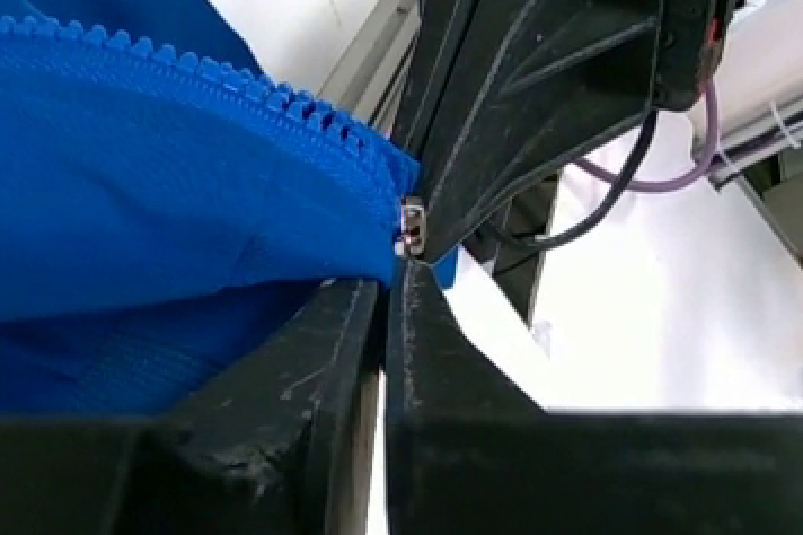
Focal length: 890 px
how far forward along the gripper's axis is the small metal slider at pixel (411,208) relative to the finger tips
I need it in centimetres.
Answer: about 1.7 cm
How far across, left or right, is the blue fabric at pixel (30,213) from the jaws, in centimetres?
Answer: left 5.0 cm
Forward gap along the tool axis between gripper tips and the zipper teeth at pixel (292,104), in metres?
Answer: about 0.011 m
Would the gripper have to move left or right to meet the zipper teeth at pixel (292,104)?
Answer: left
